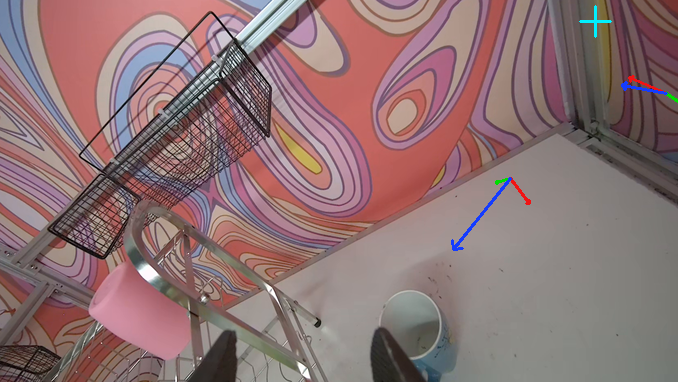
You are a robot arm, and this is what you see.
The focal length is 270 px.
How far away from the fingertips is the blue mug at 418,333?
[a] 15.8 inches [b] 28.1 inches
[a] 15.8 inches
